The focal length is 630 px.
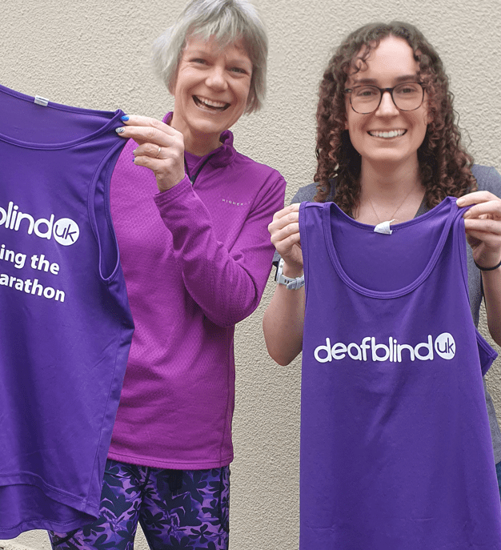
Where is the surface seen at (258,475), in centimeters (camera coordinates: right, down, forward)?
(3, 77, 243)

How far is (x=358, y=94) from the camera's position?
55.1 inches

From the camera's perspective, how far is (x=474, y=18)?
6.14 feet

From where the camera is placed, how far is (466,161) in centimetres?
143

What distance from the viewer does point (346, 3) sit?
2.03 meters

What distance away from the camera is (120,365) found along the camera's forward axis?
1371 mm

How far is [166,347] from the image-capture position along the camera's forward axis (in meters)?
1.44

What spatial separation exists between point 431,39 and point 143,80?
1.08m

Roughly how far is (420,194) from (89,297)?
0.79 m

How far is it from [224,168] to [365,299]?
1.68 ft

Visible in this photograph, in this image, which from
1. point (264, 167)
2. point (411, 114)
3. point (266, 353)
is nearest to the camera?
point (411, 114)

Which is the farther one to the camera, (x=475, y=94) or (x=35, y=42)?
(x=35, y=42)

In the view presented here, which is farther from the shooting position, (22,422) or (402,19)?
(402,19)

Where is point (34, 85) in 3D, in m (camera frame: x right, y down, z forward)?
(-0.92, -0.81, 2.65)

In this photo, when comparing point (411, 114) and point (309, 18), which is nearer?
point (411, 114)

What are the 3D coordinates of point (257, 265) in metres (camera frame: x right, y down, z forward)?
(0.02, -0.02, 1.51)

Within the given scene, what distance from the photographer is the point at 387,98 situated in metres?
1.36

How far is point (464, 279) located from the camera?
1232 millimetres

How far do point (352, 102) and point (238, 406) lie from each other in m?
1.38

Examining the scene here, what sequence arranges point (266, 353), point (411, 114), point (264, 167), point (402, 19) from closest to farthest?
point (411, 114)
point (264, 167)
point (402, 19)
point (266, 353)

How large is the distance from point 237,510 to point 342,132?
163cm

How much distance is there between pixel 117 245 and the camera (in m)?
1.35

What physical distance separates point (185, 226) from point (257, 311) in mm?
1054
